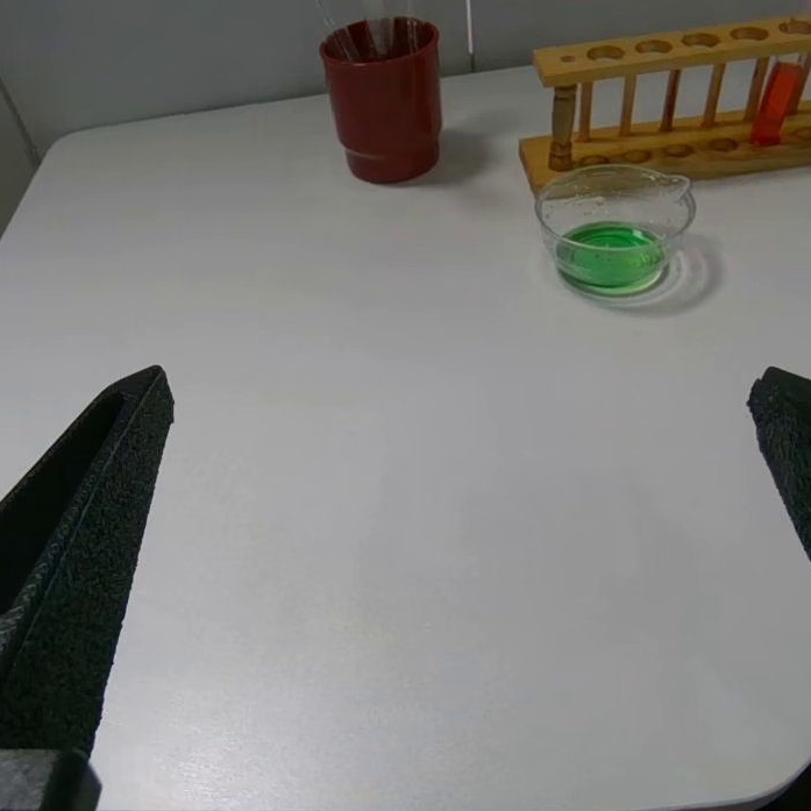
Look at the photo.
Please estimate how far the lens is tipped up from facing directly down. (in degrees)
45 degrees

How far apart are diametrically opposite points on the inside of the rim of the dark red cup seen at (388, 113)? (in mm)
71 mm

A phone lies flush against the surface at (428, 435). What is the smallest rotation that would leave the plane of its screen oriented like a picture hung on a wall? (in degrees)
90 degrees

